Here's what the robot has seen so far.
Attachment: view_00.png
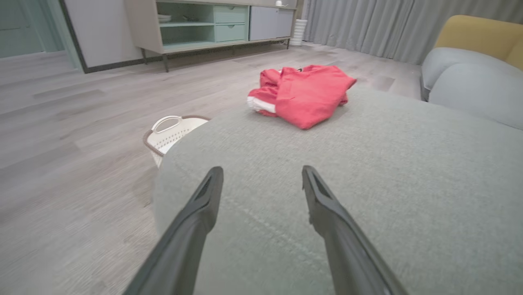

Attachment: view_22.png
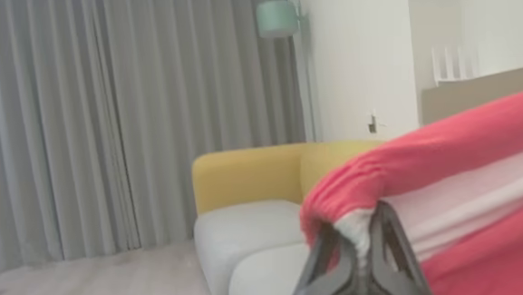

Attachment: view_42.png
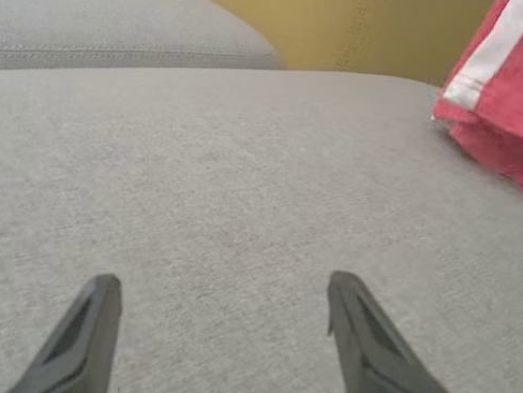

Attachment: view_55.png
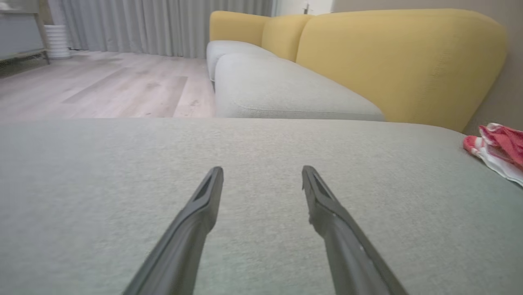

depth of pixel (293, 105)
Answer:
roughly 23.6 inches
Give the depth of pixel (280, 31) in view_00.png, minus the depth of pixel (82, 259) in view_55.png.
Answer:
93.1 inches
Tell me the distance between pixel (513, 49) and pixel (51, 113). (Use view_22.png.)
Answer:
roughly 120.2 inches
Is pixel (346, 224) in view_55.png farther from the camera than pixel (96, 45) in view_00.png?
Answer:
no
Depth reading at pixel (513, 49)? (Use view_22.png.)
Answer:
roughly 63.5 inches
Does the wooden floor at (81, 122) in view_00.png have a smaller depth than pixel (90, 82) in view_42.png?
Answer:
no
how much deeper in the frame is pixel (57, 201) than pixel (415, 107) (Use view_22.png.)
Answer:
roughly 61.0 inches
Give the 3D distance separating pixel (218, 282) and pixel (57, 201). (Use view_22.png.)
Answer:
roughly 84.3 inches
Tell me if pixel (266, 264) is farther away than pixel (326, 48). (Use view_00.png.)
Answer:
no
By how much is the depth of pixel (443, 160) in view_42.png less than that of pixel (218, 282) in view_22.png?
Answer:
53.4 inches
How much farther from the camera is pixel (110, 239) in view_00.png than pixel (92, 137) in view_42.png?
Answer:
9.4 inches
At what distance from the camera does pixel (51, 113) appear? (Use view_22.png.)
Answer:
roughly 136.6 inches
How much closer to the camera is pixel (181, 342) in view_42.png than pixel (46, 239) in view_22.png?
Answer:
129.5 inches
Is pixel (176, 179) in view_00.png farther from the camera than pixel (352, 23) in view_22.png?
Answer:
no
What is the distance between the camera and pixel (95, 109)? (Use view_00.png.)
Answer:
roughly 40.4 inches
